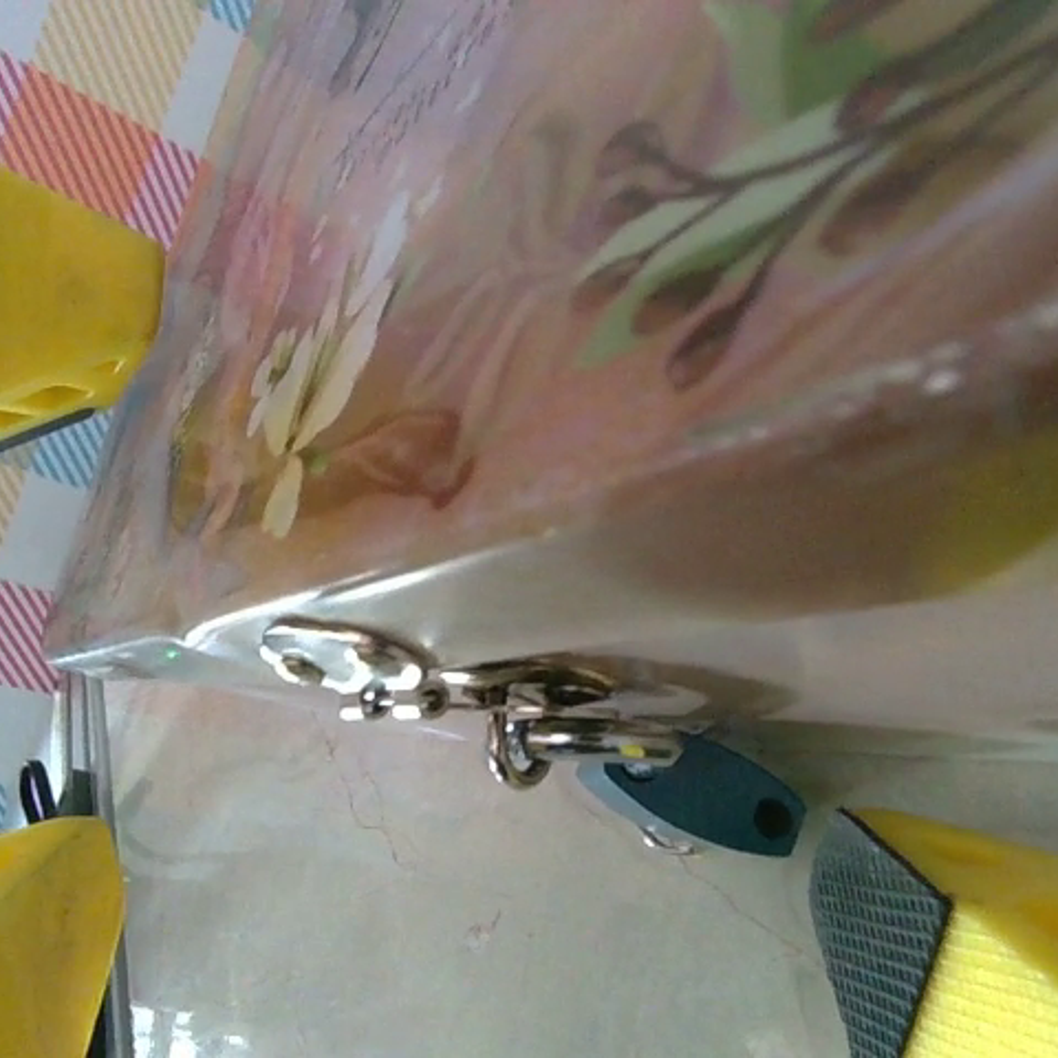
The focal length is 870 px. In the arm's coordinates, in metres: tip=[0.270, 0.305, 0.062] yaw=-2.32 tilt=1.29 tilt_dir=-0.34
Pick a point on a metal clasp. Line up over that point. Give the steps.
Metal clasp: pixel (342, 657)
Spot straight below the gripper: (772, 915)
Gap right in the image ≈ 0.018 m, ignoring height (the point only appears left of the landing spot because of the viewpoint)
Gap up in the image ≈ 0.009 m
Image right, in the arm's axes = (cos(yaw), sin(yaw)) = (cos(-2.32), sin(-2.32)) = (-0.681, -0.732)
Image up, in the arm's axes = (-sin(yaw), cos(yaw)) = (0.732, -0.681)
Move = gap right × image right + gap up × image up = 0.018 × (-0.681, -0.732) + 0.009 × (0.732, -0.681) = (-0.006, -0.019) m
Goal = tip + move = (0.270, 0.305) + (-0.006, -0.019) = (0.264, 0.286) m
Length of the move = √((-0.006)² + (-0.019)²) = 0.01992 m
Lined up before moving (within 0.02 m)? 0.01992 < 0.02, so yes
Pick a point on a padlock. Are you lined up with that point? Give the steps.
Padlock: pixel (695, 794)
Spot straight below the gripper: (772, 915)
Gap right in the image ≈ 0.011 m, ignoring height (the point only appears left of the landing spot because of the viewpoint)
Gap up in the image ≈ 0.009 m
Image right, in the arm's axes = (cos(yaw), sin(yaw)) = (cos(-2.32), sin(-2.32)) = (-0.681, -0.732)
Image up, in the arm's axes = (-sin(yaw), cos(yaw)) = (0.732, -0.681)
Move = gap right × image right + gap up × image up = 0.011 × (-0.681, -0.732) + 0.009 × (0.732, -0.681) = (-0.001, -0.014) m
Goal = tip + move = (0.270, 0.305) + (-0.001, -0.014) = (0.269, 0.291) m
Length of the move = √((-0.001)² + (-0.014)²) = 0.014 m
Lined up (within 0.02 m)? 0.014 < 0.02, so yes
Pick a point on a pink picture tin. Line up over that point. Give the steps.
Pink picture tin: pixel (684, 265)
Spot straight below the gripper: (772, 915)
Gap right in the image ≈ 0.064 m, ignoring height (the point only appears left of the landing spot because of the viewpoint)
Gap up in the image ≈ 0.006 m
Image right, in the arm's axes = (cos(yaw), sin(yaw)) = (cos(-2.32), sin(-2.32)) = (-0.681, -0.732)
Image up, in the arm's axes = (-sin(yaw), cos(yaw)) = (0.732, -0.681)
Move = gap right × image right + gap up × image up = 0.064 × (-0.681, -0.732) + 0.006 × (0.732, -0.681) = (-0.039, -0.051) m
Goal = tip + move = (0.270, 0.305) + (-0.039, -0.051) = (0.231, 0.254) m
Length of the move = √((-0.039)² + (-0.051)²) = 0.064 m
Lined up before moving (within 0.02 m)? 0.064 ≥ 0.02, so no
